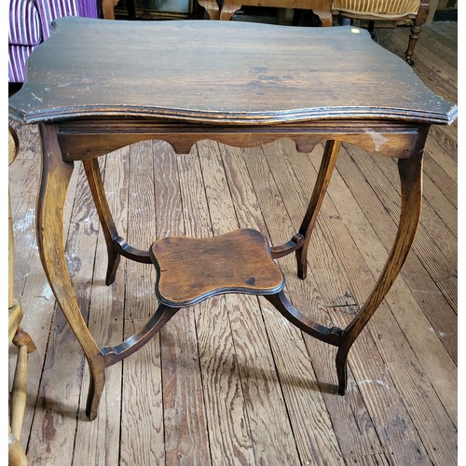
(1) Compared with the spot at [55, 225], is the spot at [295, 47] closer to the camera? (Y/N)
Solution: N
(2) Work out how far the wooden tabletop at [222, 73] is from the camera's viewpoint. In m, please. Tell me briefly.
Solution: The wooden tabletop at [222, 73] lies at roughly 1.26 m from the camera.
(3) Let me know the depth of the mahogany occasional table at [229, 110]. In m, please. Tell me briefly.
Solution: The distance from the camera to the mahogany occasional table at [229, 110] is 1.15 m.
